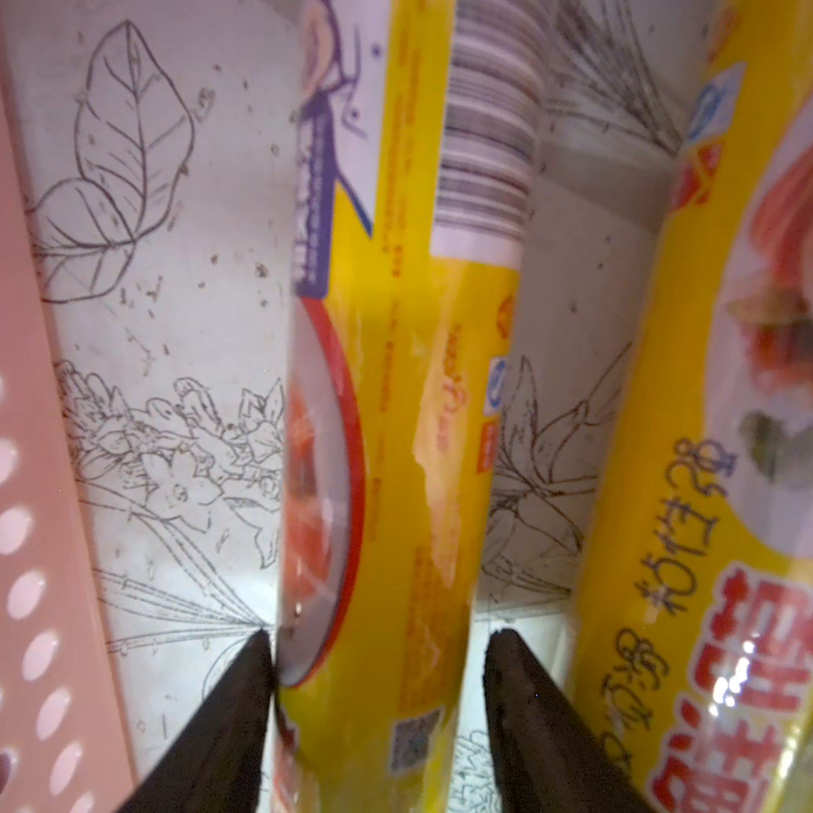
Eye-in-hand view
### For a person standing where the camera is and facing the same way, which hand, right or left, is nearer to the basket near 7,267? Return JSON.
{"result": "left"}

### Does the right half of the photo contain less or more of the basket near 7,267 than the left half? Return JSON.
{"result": "less"}

